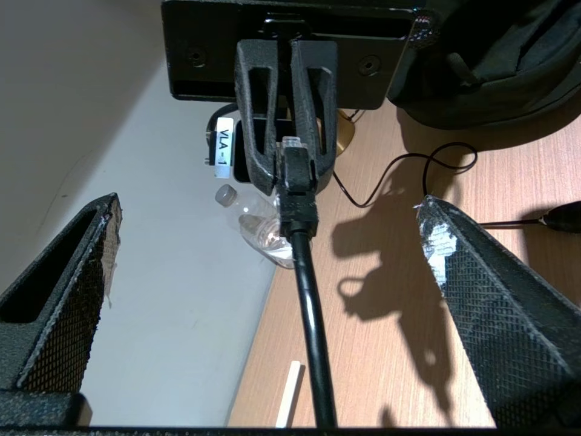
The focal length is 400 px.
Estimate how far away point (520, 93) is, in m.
0.413
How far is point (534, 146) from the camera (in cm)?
46.9
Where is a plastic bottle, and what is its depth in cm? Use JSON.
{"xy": [252, 212], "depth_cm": 62.4}
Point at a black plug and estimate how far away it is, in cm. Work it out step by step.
Pixel: (572, 218)
Edges: (573, 202), (578, 232)
Apparent size = sqrt((578 - 573)**2 + (232 - 202)**2) = 30 px
True size ~ 3.0 cm
Depth = focal length * true size / apparent size = 400 * 3.0 / 30 = 40.0 cm
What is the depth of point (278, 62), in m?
0.166
